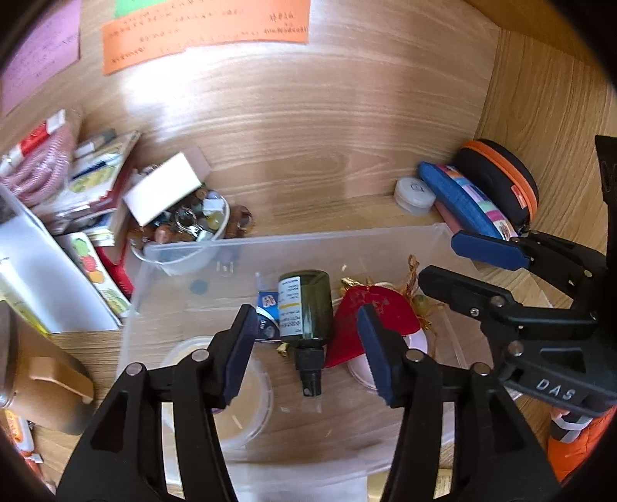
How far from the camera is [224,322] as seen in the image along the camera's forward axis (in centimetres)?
20.0

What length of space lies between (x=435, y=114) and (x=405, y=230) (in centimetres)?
22.8

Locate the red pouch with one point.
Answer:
(395, 313)

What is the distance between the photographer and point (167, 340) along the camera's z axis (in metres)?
0.180

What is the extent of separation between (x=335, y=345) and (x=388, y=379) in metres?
0.099

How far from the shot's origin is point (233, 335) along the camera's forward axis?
0.091m

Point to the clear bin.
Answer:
[293,241]

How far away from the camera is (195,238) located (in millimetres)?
195

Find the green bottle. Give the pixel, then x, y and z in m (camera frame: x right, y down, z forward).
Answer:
[307,309], at (-0.001, 0.041, 0.162)

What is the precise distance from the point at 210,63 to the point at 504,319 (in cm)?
28.5

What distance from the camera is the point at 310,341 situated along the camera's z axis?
0.157 metres

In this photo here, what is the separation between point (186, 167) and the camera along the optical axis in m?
0.165

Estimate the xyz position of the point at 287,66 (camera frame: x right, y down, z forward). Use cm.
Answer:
(-2.1, -18.6, 18.7)

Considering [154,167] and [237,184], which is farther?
[237,184]

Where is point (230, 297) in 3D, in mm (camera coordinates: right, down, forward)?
(-75, 46, 216)

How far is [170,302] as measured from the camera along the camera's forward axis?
20.6 cm

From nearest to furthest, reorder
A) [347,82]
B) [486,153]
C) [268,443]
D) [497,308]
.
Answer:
1. [497,308]
2. [268,443]
3. [347,82]
4. [486,153]

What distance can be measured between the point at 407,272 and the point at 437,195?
6.18 inches

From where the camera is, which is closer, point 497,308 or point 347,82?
point 497,308

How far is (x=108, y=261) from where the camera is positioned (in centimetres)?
14.9
